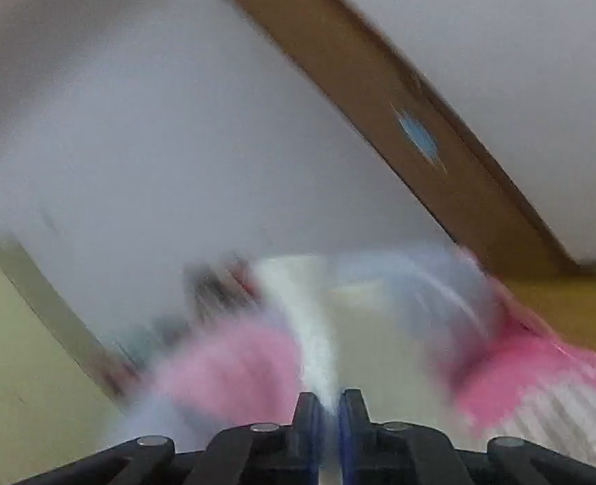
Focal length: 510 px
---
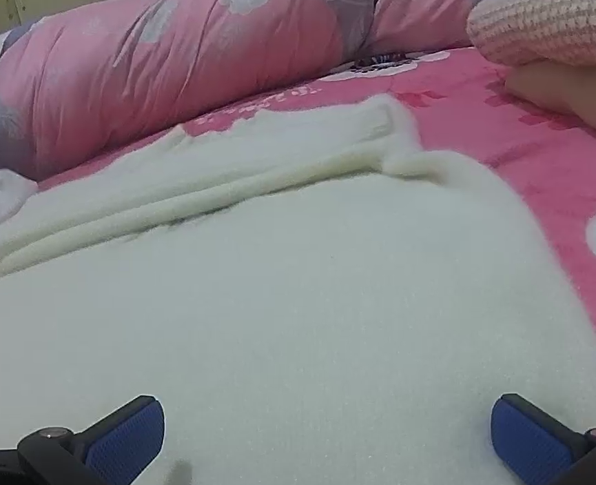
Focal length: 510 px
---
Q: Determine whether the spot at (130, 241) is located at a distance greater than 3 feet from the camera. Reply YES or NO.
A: NO
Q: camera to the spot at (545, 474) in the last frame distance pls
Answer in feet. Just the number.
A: 0.3
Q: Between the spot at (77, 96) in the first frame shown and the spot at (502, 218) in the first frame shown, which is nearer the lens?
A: spot at (502, 218) in the first frame shown
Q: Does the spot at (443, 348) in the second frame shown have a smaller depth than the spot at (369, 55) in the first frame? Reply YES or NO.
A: YES
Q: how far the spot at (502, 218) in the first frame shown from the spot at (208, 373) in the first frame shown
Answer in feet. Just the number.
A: 5.1
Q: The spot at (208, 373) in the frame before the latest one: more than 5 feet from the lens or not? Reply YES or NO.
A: NO
